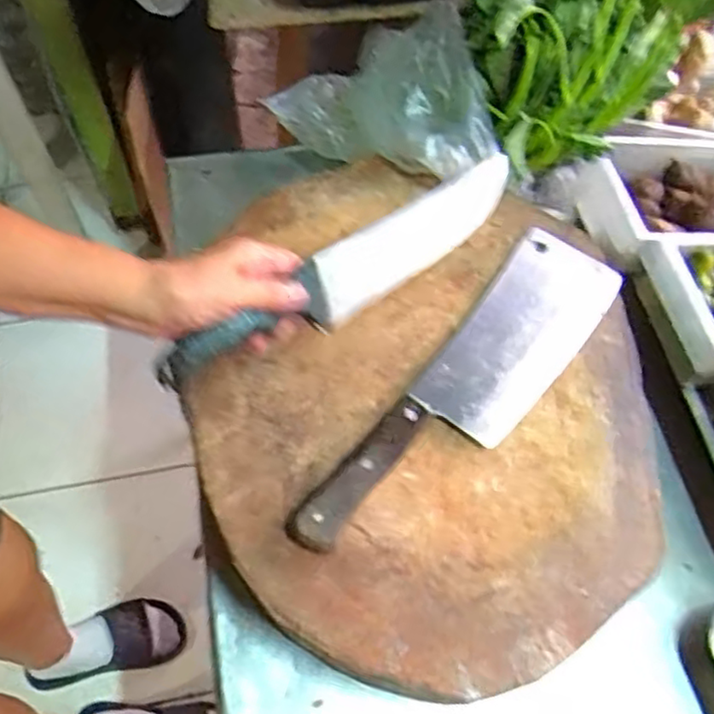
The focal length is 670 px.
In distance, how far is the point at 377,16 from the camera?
2.362 feet

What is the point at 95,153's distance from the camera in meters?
1.324

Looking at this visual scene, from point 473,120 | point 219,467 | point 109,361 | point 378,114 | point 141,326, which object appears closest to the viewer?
point 141,326

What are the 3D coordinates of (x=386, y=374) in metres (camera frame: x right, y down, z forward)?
(0.024, 0.014, 0.559)

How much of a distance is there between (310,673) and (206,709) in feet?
2.147

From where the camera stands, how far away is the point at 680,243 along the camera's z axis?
0.610 meters

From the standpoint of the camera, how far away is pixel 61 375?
1.345 m

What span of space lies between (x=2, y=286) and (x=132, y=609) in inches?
33.92

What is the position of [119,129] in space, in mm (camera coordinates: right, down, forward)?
(-436, -417, 1207)

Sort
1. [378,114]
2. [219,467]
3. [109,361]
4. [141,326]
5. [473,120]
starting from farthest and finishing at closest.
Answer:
[109,361] → [378,114] → [473,120] → [219,467] → [141,326]

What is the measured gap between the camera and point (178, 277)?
434mm

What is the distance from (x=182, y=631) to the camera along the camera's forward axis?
111.6cm

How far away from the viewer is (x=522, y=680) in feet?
1.537

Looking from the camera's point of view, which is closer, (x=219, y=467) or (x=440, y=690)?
(x=440, y=690)

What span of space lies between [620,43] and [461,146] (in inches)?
6.50

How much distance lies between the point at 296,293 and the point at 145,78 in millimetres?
843

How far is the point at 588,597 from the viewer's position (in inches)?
19.39

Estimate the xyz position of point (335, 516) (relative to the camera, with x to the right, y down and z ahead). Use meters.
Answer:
(-0.016, 0.114, 0.485)

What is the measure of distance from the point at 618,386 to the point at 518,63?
1.015 ft

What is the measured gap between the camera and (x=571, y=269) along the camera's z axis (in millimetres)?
611

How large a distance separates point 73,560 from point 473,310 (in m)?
0.965

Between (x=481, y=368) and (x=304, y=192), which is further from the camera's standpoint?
(x=304, y=192)

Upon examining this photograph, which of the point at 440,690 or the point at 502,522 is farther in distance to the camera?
the point at 502,522
